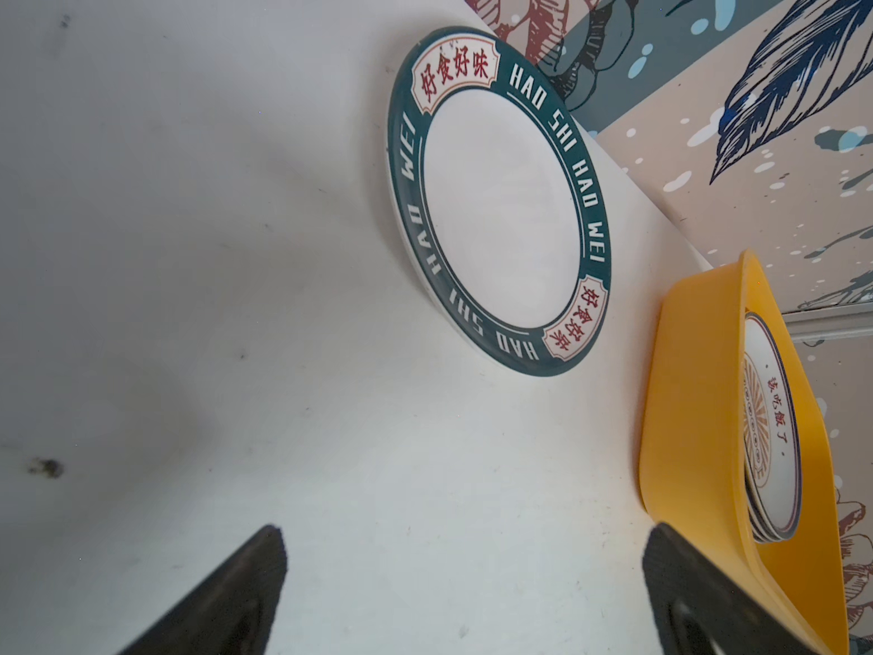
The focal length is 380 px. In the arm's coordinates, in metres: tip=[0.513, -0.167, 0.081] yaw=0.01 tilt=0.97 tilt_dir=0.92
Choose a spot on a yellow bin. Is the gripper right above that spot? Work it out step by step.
Yellow bin: at (694, 492)
Spot straight below the gripper: (344, 508)
Error right in the picture: about 0.213 m
Error up in the picture: about -0.012 m, after correcting for the viewing angle (in raw pixels, the point is above the landing spot)
Picture right, in the arm's axes = (cos(yaw), sin(yaw)) = (cos(0.01), sin(0.01)) = (1.000, 0.010)
Picture up, in the arm's axes = (-sin(yaw), cos(yaw)) = (-0.010, 1.000)
Move = error right * picture right + error up * picture up = 0.213 * (1.000, 0.010) + (-0.012) * (-0.010, 1.000) = (0.213, -0.010) m
Target = tip + move = (0.513, -0.167) + (0.213, -0.010) = (0.726, -0.177) m
Length of the move = sqrt(0.213^2 + (-0.010)^2) = 0.213 m
Lined up (within 0.02 m)? 0.213 >= 0.02, so no
